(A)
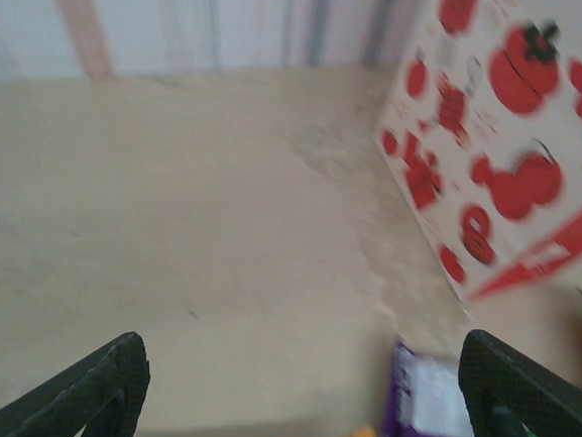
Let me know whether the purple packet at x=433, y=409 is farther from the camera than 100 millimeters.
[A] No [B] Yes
B
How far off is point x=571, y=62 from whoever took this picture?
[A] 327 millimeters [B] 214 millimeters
B
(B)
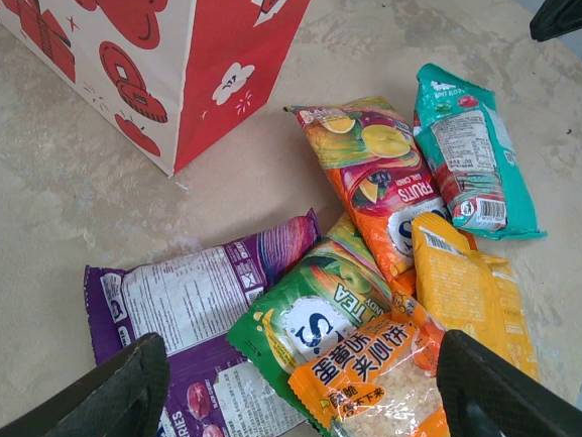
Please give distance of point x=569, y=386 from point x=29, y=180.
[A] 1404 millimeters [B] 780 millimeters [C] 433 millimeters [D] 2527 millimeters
C
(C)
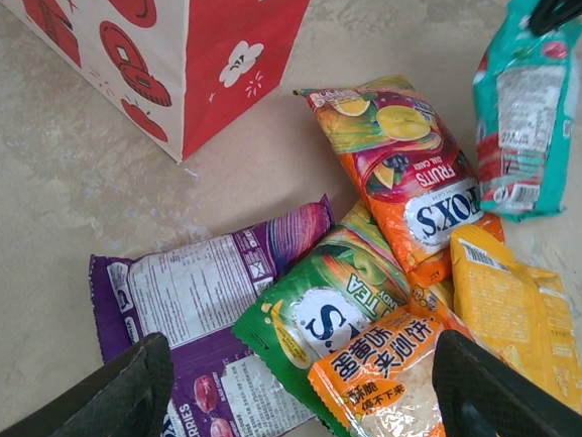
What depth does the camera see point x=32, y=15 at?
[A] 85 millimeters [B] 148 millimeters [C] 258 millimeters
C
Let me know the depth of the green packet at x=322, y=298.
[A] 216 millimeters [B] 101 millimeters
A
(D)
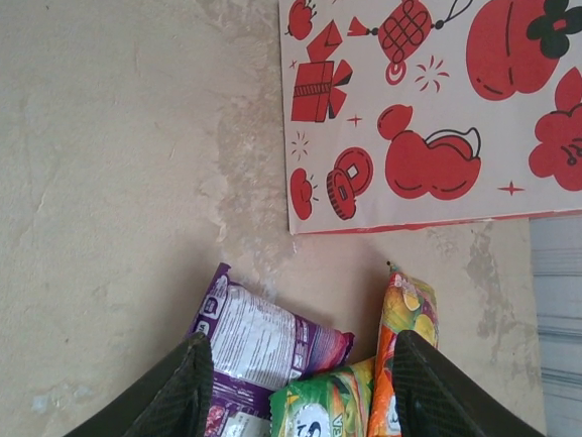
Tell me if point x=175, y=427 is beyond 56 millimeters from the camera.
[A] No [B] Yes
B
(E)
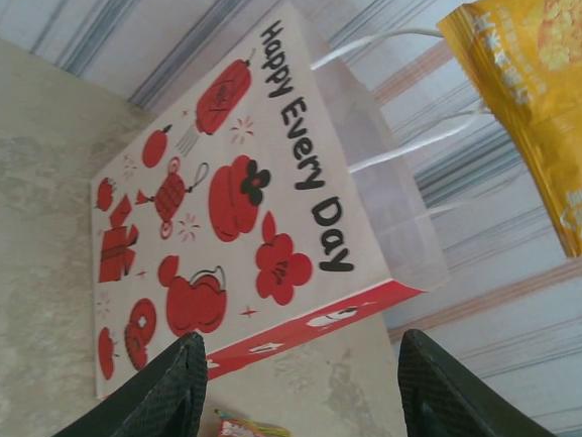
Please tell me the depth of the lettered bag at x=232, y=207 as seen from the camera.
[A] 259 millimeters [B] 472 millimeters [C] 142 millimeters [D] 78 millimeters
A
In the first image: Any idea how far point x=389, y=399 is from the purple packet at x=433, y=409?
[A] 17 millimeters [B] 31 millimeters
B
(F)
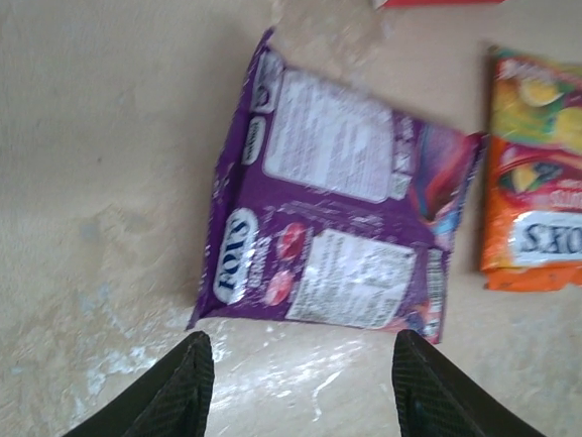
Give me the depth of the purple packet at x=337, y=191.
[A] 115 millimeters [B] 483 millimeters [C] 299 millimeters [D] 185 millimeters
D
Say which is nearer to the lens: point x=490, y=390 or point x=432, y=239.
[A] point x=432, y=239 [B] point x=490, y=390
A
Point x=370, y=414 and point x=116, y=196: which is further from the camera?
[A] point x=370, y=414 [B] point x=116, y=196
A
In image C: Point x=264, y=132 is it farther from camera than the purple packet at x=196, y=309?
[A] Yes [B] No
A
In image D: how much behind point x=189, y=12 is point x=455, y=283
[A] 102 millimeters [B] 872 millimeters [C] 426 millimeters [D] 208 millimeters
D
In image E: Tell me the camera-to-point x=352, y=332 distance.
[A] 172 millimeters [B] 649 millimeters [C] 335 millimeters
B
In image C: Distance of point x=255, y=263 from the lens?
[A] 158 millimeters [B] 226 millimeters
B
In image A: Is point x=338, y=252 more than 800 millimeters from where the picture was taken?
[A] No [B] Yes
A
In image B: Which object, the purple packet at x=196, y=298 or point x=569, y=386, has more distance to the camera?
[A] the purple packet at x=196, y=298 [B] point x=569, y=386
B
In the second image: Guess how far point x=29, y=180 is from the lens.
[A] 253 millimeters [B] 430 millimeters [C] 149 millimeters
A
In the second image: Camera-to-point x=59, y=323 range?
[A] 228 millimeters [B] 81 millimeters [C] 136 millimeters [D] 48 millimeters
A
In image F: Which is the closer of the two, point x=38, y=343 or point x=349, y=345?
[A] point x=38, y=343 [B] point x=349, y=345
A
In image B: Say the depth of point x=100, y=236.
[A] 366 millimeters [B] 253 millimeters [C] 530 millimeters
B
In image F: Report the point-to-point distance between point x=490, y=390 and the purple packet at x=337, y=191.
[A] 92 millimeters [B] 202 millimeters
B
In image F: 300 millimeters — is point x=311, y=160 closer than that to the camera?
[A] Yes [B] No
A
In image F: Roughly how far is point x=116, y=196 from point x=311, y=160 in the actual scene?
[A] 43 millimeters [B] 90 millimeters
B
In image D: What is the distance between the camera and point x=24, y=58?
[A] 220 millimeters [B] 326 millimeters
A
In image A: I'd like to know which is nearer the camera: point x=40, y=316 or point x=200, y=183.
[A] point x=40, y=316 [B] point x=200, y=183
A
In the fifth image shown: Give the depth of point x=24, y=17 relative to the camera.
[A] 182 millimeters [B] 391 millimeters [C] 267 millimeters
B
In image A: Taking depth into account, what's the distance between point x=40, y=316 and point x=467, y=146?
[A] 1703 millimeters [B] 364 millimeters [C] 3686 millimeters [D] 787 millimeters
B
